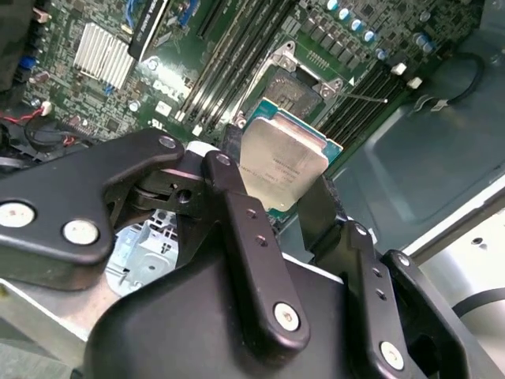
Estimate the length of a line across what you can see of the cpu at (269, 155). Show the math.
Real size ≈ 4.1 cm
Edge pixels: (241, 137), (312, 183)
Size in pixels = √((312 − 241)² + (183 − 137)²) = 85 px
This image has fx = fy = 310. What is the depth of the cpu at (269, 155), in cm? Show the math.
Depth = focal length × real size / size in pixels = 310 × 4.1 / 85 = 15.0 cm
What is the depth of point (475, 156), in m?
0.198
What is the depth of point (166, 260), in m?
0.309
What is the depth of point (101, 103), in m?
0.305
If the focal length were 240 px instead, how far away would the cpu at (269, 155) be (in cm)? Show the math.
Depth = focal length × real size / size in pixels = 240 × 4.1 / 85 = 11.6 cm
